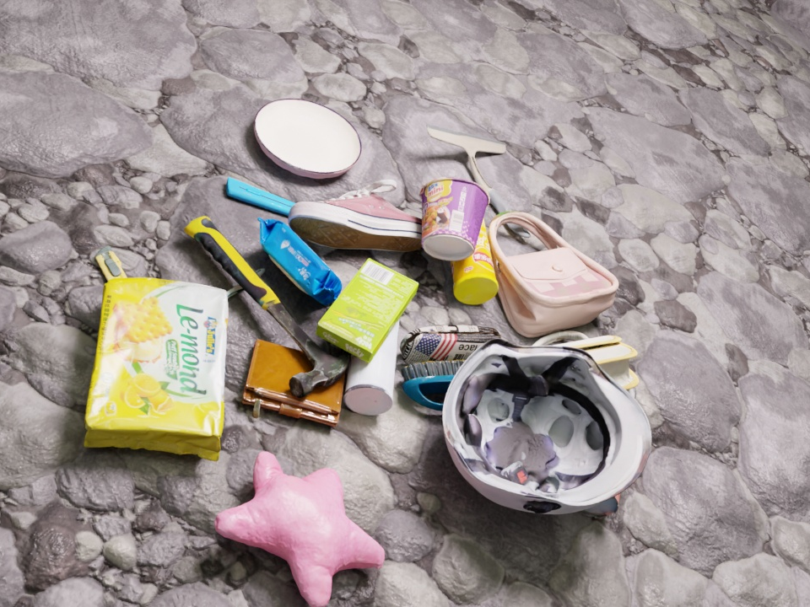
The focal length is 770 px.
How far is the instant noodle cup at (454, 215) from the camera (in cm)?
121.9
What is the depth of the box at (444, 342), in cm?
115.2
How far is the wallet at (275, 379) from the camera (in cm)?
103.2
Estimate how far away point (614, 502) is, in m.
1.085
